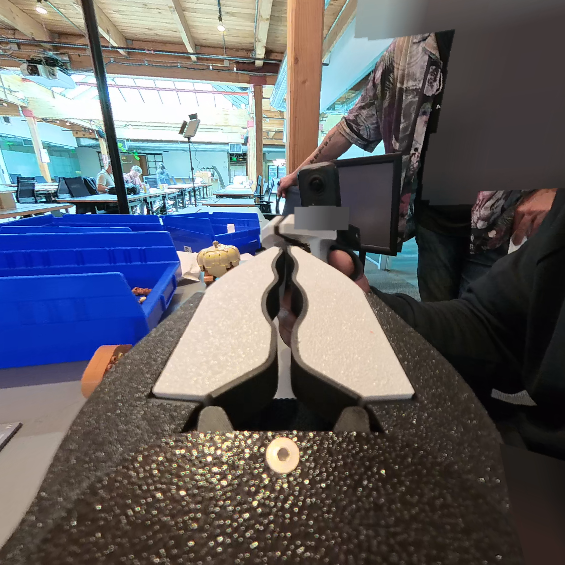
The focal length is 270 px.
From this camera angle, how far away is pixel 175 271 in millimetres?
423

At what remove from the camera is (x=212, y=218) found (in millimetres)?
1079

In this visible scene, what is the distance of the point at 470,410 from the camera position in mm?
61

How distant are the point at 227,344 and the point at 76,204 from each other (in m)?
4.33

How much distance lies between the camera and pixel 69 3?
3.82 metres

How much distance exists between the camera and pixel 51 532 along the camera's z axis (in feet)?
0.14

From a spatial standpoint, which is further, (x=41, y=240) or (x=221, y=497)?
(x=41, y=240)

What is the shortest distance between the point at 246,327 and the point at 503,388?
0.43 m

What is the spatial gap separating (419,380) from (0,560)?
8.2 centimetres

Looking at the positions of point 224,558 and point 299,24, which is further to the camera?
point 299,24

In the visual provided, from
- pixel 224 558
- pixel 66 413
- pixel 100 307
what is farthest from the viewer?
pixel 100 307

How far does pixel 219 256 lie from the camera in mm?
482

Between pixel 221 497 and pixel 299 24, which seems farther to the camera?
pixel 299 24

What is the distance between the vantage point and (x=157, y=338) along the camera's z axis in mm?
78

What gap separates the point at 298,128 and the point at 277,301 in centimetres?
173.6

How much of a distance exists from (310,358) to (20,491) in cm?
22.9

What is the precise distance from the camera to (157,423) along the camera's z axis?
0.194 ft

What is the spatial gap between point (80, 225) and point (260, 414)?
797 mm

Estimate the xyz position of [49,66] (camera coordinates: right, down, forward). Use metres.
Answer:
(-3.901, -3.621, 4.405)

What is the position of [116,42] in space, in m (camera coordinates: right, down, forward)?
(-2.792, -4.014, 4.382)

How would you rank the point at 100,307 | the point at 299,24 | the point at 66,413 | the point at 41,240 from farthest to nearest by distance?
the point at 299,24
the point at 41,240
the point at 100,307
the point at 66,413

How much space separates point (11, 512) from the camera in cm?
16.6

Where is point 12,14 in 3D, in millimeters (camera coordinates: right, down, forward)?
(-4013, -3981, 3892)
